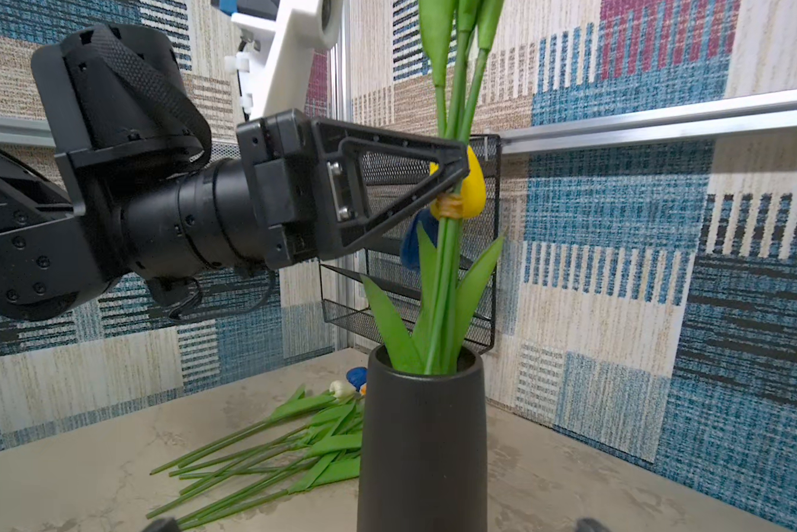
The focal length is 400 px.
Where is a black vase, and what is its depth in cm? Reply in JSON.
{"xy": [423, 484], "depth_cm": 22.7}
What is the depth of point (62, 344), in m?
0.627
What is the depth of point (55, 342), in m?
0.621
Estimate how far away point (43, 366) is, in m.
0.616
